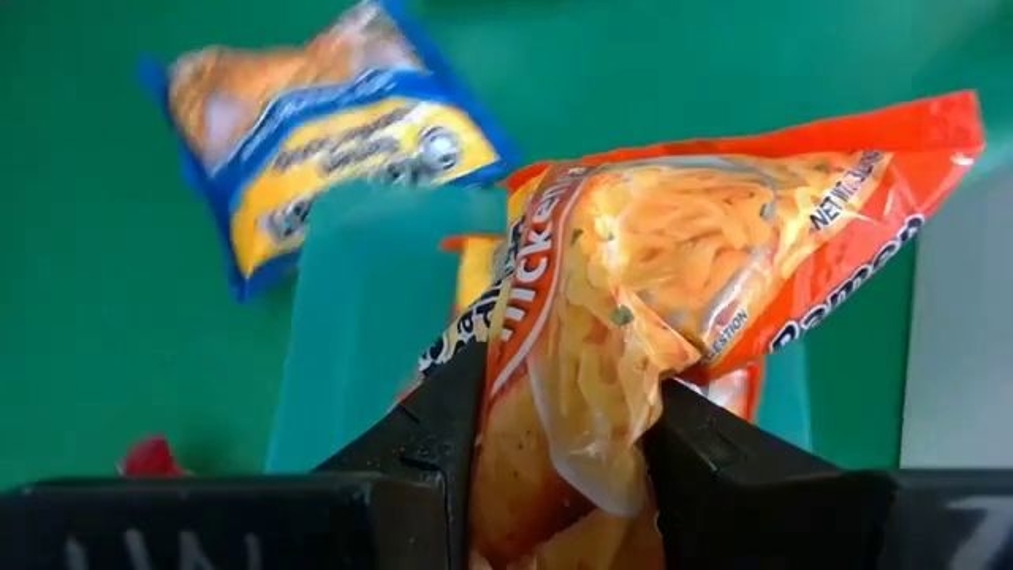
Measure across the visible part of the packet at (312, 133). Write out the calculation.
Actual size ≈ 13.4 cm
Endpoints: (192, 183), (451, 76)
Size in the image = √((451 − 192)² + (183 − 76)²) = 280 px
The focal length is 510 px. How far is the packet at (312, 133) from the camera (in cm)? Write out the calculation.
Depth = focal length × actual size ÷ size in the image = 510 × 13.4 ÷ 280 = 24.4 cm
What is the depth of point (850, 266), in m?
0.10
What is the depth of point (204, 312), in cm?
24.1
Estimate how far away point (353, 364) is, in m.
0.17
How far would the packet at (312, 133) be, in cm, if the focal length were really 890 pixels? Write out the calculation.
Depth = focal length × actual size ÷ size in the image = 890 × 13.4 ÷ 280 = 42.6 cm
